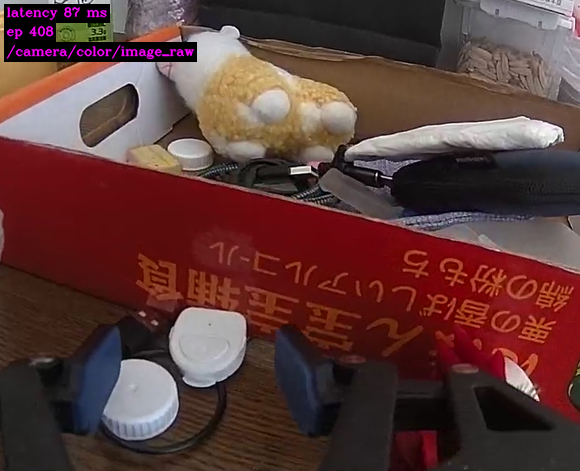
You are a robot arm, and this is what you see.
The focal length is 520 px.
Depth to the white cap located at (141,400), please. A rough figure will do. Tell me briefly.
That's 16 cm.
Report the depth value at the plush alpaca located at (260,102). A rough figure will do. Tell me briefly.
About 28 cm.
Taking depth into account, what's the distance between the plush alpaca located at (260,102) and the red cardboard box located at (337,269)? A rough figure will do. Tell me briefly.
I get 14 cm.
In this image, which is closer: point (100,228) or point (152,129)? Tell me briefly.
Point (100,228), by the look of it.
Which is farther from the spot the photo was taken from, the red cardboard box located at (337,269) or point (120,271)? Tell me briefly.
Point (120,271) is farther.
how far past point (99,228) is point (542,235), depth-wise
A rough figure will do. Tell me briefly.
3 cm more distance.
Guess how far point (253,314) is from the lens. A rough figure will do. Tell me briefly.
Looks like 19 cm.
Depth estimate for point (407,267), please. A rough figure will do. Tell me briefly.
16 cm, roughly.
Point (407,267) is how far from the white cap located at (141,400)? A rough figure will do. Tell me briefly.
approx 9 cm
